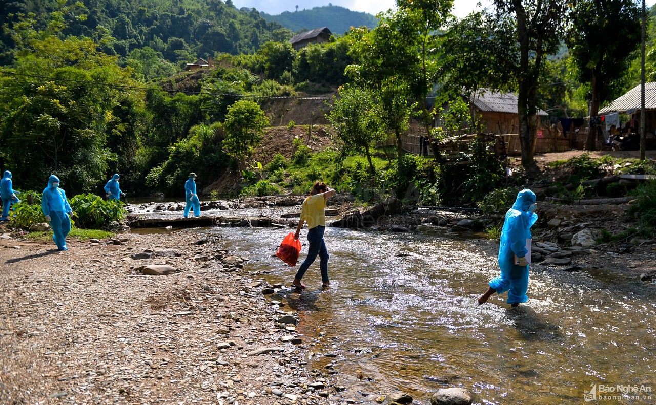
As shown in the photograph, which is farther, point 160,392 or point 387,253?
point 387,253

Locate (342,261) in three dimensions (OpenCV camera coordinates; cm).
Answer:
(35, 149, 1073)

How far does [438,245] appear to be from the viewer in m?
12.7

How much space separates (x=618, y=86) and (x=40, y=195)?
31.5 metres

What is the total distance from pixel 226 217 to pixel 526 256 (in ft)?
47.6

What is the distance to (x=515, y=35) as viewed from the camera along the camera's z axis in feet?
66.5

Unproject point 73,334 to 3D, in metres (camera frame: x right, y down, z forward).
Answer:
(-3.13, 1.62, 5.28)

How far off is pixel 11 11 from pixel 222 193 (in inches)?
1847

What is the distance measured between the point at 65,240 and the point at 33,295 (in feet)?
19.6

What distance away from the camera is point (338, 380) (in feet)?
15.3

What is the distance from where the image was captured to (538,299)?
23.9 ft

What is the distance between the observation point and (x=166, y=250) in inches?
452

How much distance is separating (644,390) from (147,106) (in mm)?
49501

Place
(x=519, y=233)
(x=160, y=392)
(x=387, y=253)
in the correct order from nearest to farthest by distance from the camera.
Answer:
(x=160, y=392), (x=519, y=233), (x=387, y=253)

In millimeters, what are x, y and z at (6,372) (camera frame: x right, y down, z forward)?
(-3118, 1652, 4168)

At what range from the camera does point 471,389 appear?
14.6 feet

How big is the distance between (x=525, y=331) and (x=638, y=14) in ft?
77.1

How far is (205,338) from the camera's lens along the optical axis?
5.51m

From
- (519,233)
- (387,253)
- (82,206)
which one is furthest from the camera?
(82,206)

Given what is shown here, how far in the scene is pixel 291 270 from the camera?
9828mm

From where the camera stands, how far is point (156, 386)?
4.17m

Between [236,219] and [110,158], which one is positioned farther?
[110,158]

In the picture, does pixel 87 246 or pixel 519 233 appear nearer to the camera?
pixel 519 233
